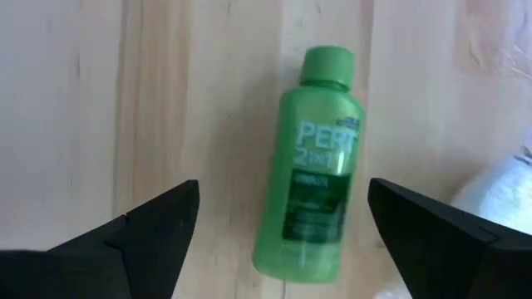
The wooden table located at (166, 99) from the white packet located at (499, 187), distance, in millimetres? 147 millimetres
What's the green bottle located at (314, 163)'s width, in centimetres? 3.3 centimetres
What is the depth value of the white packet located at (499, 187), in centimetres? 10.7 centimetres
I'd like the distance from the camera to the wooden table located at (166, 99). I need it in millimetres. 129 millimetres
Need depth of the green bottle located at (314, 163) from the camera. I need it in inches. 4.2 inches
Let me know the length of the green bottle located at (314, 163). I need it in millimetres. 97 millimetres
